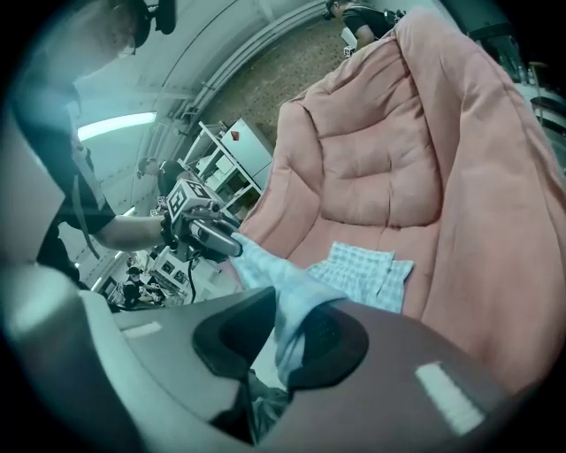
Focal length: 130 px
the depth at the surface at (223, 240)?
Somewhere near 204 mm.
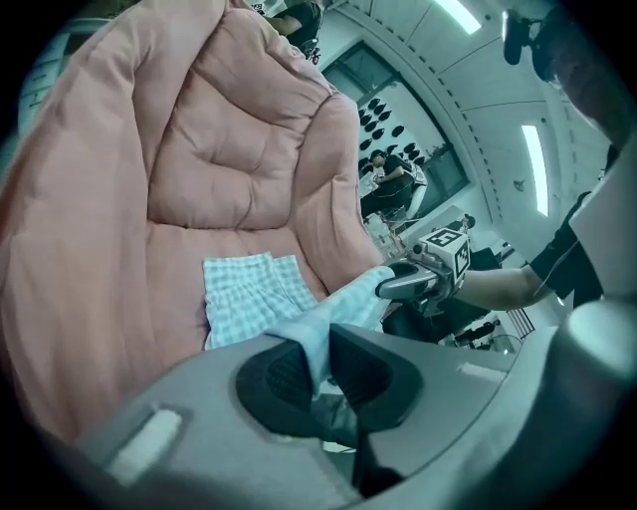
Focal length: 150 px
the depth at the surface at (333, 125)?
Somewhere near 387 mm.
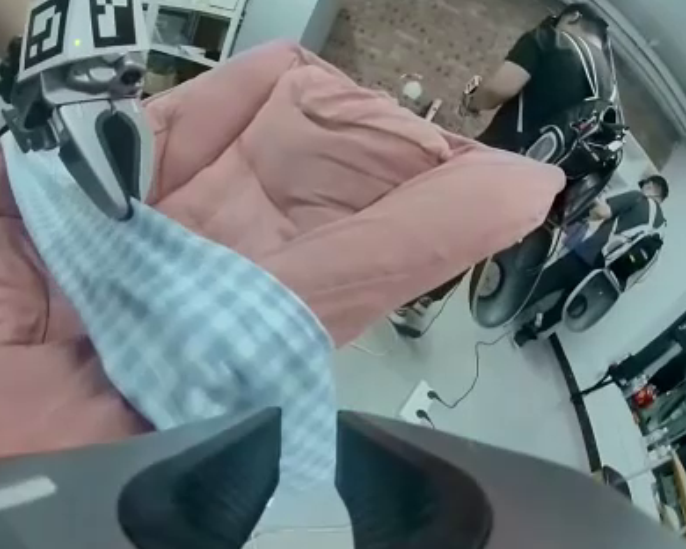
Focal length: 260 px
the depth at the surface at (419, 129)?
Somewhere near 294 mm.
